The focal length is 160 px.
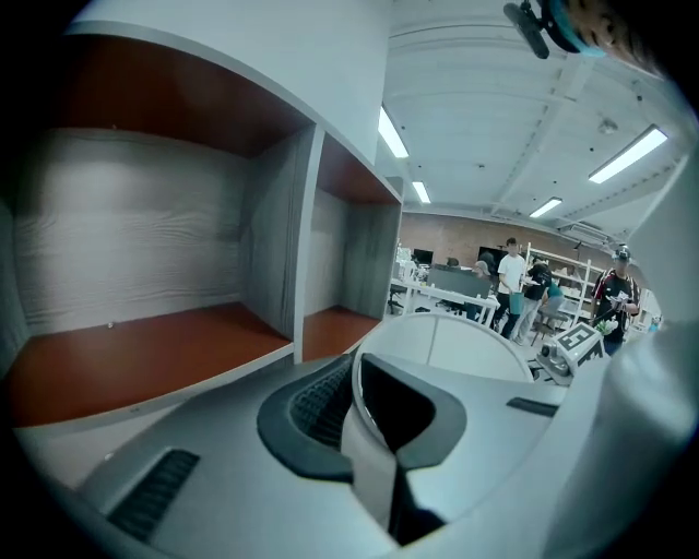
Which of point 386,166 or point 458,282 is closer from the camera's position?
point 458,282

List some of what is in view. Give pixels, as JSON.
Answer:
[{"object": "shade", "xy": [464, 345]}]

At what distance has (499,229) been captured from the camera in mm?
3817

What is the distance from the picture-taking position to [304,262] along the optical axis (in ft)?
0.48

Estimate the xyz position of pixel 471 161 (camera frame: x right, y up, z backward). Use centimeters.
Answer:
(214.9, 207.8, -219.8)

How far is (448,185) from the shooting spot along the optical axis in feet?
11.10

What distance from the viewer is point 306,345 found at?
24.9 cm

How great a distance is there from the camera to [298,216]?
13.4 cm

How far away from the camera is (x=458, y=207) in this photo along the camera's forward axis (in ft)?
13.78

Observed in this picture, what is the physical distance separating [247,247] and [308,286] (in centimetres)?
16.2

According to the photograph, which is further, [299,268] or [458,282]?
[458,282]

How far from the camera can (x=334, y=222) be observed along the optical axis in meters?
0.35

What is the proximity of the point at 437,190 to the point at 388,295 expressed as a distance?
4746mm

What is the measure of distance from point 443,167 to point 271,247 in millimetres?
3867

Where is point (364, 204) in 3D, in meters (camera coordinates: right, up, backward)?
(0.031, 0.171, -0.371)

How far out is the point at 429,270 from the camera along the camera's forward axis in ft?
7.18

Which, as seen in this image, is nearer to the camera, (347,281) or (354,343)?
(354,343)

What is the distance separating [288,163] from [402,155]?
2539mm
